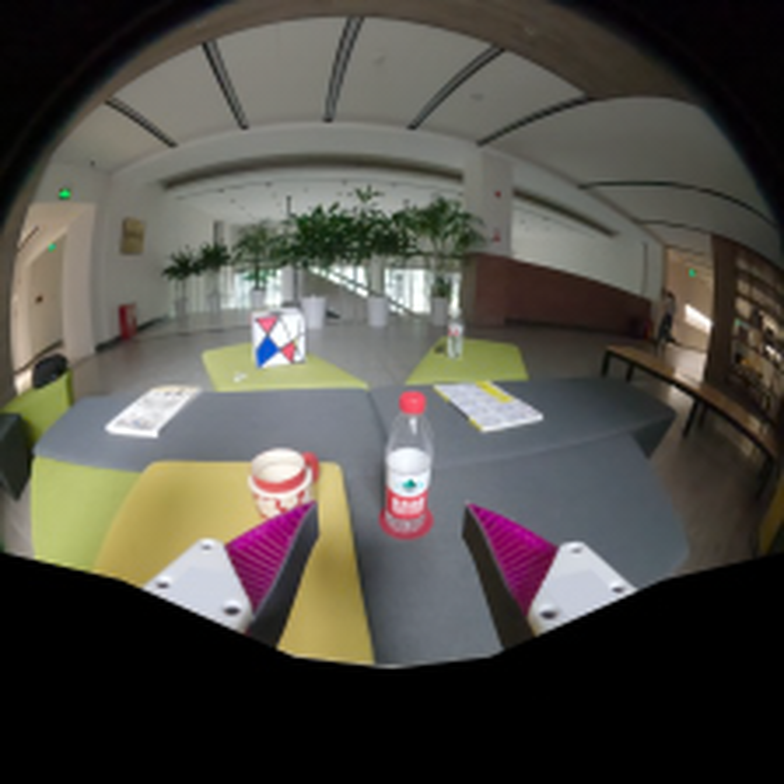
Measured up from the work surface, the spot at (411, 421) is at 20 cm.
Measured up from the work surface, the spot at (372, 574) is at 0 cm.
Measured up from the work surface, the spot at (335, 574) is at 2 cm.
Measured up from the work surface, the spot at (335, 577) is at 2 cm.
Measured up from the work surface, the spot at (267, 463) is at 12 cm.
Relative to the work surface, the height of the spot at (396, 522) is 3 cm.
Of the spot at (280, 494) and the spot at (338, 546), the spot at (338, 546) is lower.
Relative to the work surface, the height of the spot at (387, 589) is 0 cm.
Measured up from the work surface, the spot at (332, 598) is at 2 cm.
